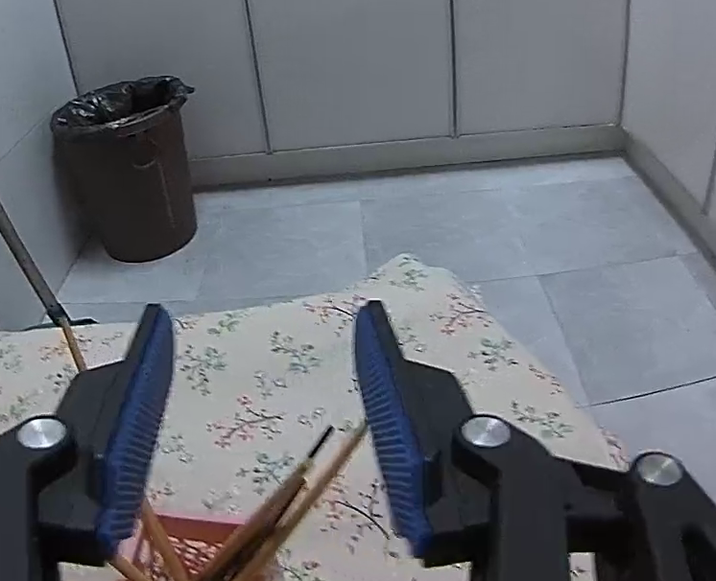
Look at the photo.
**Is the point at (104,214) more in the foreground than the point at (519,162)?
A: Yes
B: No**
A

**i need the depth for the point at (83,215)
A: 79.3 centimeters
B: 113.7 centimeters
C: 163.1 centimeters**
B

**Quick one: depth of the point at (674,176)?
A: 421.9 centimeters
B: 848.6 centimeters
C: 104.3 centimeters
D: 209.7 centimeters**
C

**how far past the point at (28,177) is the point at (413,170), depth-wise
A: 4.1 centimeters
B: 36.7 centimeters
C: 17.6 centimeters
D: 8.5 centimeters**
B

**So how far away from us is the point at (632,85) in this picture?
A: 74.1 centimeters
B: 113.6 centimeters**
B

